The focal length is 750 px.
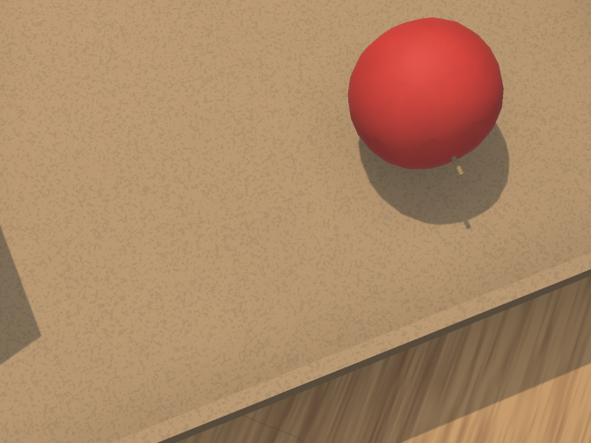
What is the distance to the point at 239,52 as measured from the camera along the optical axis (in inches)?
17.34

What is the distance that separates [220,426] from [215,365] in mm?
31

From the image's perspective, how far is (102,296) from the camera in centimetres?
40.1

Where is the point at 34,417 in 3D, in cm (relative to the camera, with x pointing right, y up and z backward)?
(-13.2, -9.9, -38.4)

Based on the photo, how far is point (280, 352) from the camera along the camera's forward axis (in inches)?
15.51

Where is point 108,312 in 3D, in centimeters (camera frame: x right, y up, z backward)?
(-9.9, -4.8, -39.9)

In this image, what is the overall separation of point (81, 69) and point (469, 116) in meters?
0.224

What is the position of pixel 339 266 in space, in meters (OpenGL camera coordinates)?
(0.024, -0.025, -0.407)

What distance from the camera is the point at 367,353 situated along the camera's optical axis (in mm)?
323

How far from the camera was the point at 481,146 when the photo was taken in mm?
427

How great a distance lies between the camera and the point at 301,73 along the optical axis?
0.437 metres

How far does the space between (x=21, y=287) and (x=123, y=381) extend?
0.246 feet

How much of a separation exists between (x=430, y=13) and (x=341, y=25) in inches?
2.14

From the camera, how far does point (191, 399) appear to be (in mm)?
387

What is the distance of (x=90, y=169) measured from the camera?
1.377 feet

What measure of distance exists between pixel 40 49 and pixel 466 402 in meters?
0.311

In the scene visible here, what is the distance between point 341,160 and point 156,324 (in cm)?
13.6

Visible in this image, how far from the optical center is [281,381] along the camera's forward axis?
0.320 meters
